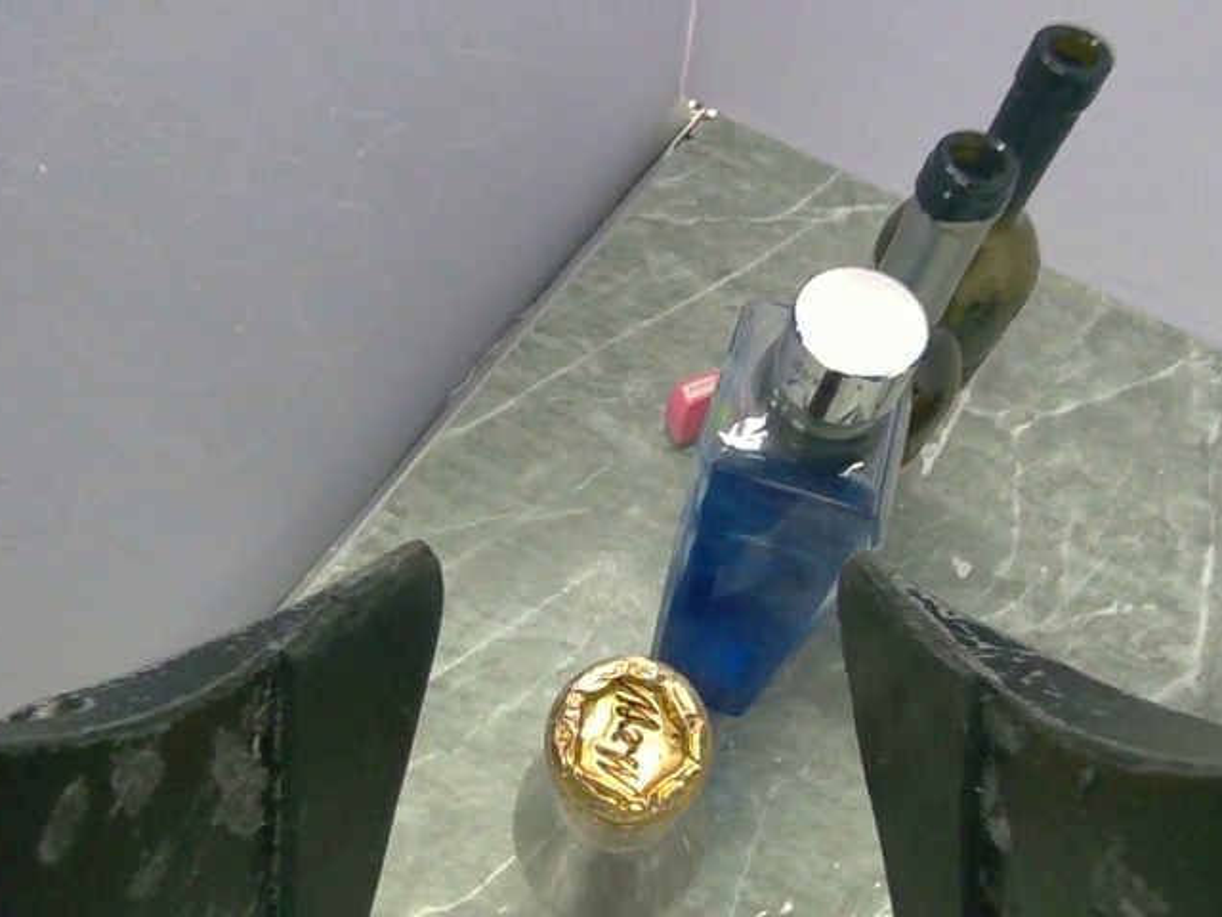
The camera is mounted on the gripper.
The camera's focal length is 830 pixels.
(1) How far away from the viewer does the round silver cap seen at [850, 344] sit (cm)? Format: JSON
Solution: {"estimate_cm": 19.5}
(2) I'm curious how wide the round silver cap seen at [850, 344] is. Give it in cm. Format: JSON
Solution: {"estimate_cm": 3.0}
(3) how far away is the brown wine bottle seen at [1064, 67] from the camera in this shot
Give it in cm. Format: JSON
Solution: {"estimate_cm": 28.1}
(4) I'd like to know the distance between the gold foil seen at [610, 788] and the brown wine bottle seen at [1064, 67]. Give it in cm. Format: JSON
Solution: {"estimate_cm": 27.4}
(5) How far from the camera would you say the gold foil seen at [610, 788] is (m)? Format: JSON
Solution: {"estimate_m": 0.193}
